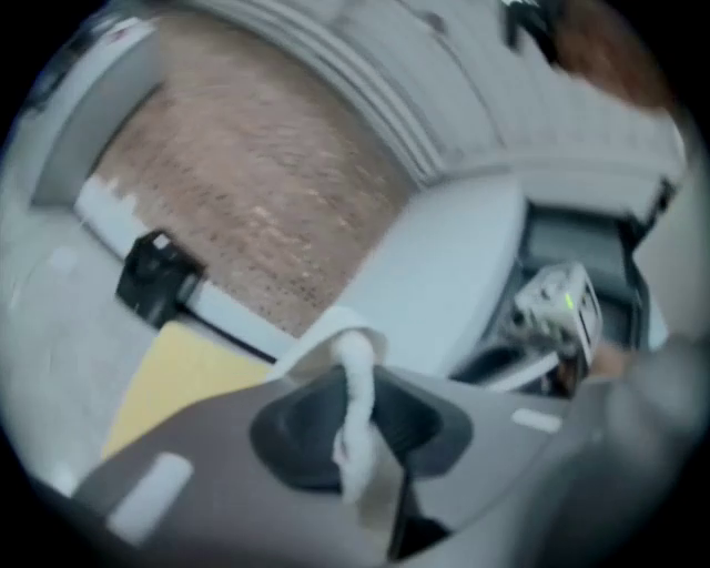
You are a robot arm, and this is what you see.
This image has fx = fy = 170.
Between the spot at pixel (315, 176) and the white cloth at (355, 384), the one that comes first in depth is the white cloth at (355, 384).
